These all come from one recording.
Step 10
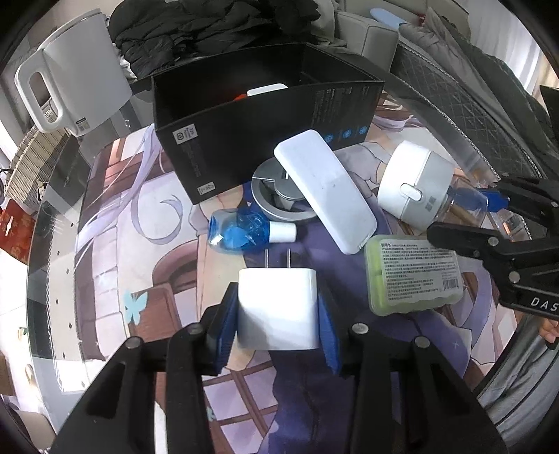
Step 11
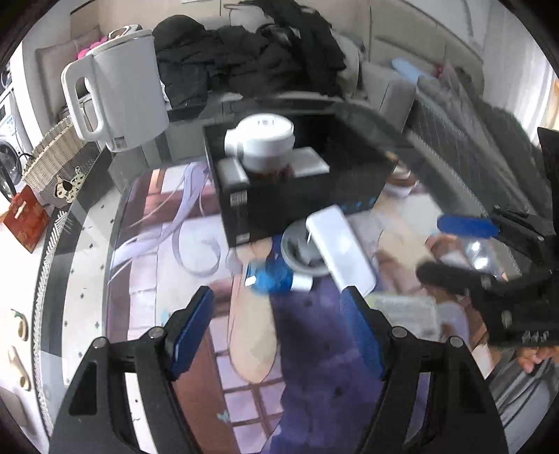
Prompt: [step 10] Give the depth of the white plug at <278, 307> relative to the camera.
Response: About 3.9 in

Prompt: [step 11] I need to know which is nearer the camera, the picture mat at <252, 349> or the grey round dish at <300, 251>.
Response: The picture mat

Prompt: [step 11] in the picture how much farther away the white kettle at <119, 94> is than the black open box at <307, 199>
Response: About 1.7 in

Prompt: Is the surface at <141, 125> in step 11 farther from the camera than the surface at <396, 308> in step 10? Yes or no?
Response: Yes

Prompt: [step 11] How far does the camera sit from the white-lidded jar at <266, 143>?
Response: About 7.3 in

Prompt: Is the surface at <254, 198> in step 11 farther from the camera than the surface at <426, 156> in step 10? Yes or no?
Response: Yes

